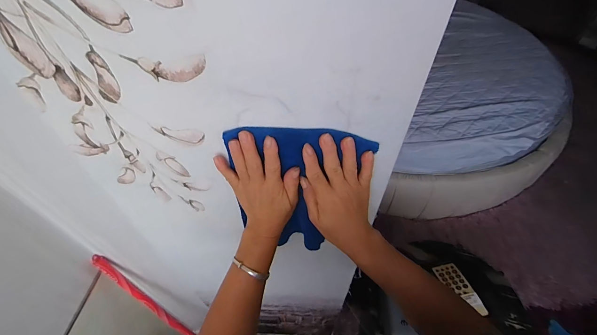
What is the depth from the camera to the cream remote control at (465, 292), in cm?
92.3
